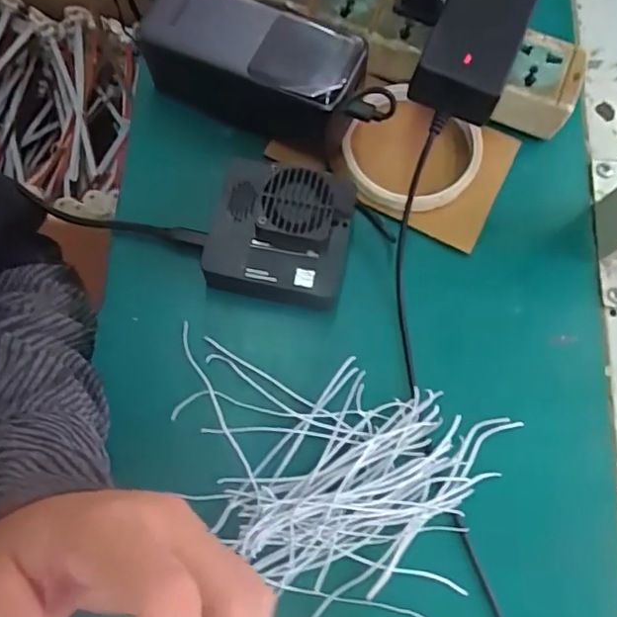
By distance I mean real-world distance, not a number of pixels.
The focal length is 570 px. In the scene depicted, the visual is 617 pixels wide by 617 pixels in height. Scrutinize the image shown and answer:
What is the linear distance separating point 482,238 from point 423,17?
0.142 metres

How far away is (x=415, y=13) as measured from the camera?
348 millimetres

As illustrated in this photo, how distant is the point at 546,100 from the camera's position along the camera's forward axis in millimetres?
341

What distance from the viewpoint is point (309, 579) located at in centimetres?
29.5

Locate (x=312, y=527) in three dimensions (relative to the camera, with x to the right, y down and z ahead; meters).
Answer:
(0.002, 0.114, 0.298)

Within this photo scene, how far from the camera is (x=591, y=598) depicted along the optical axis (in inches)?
12.19

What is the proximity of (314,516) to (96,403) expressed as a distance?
133 mm

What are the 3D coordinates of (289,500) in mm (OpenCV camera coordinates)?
(-10, 100, 297)

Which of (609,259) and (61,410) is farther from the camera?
(609,259)

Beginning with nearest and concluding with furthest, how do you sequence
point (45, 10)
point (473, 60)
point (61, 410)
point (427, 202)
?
point (61, 410)
point (473, 60)
point (427, 202)
point (45, 10)

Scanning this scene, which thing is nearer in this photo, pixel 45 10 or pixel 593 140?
pixel 593 140

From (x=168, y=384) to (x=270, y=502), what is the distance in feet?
0.286

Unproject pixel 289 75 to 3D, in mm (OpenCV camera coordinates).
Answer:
(-11, -128, 308)

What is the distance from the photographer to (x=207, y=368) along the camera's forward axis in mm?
320

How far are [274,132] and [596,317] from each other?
227 mm

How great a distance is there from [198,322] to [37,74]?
100.8 centimetres

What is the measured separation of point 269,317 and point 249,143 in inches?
4.66

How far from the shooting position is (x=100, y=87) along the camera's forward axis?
1.067 metres

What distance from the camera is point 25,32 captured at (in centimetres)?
98.4

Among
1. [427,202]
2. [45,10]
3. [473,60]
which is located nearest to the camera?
[473,60]

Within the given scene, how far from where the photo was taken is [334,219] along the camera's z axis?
12.38 inches

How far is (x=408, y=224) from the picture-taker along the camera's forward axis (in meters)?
0.351
